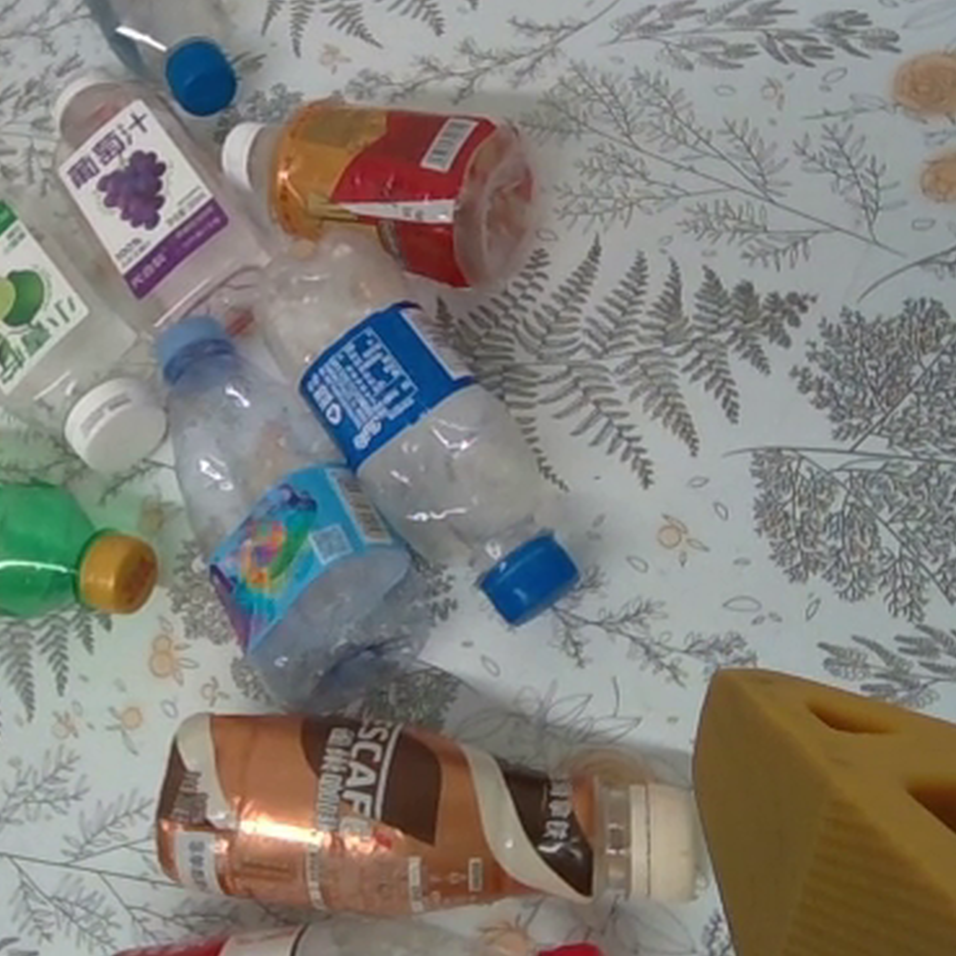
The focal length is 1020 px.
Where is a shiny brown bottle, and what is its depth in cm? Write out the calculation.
Position in the image: (382, 817)
Opposite edges: (425, 911), (436, 736)
Size in pixels = √((436 − 425)² + (911 − 736)²) = 175 px
Actual size ≈ 5.0 cm
Depth = focal length × actual size ÷ size in pixels = 1020 × 5.0 ÷ 175 = 29.1 cm
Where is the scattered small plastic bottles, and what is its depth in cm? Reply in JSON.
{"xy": [278, 563], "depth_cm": 34.4}
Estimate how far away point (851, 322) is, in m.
0.354
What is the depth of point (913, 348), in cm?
34.3
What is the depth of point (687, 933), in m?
0.309
